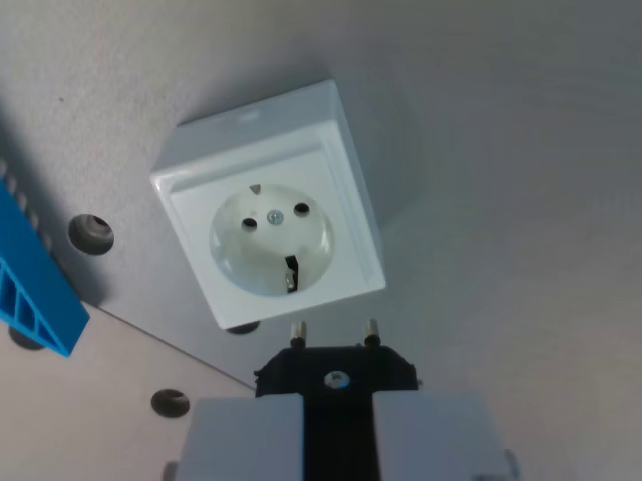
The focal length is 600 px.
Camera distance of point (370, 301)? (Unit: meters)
0.263 m.
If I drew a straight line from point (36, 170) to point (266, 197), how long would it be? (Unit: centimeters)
9.6 cm.
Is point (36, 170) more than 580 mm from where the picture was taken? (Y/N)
N.
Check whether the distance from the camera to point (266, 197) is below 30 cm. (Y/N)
Y.
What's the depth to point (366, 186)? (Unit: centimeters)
23.9 cm.
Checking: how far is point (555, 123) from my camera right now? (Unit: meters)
0.228 m.
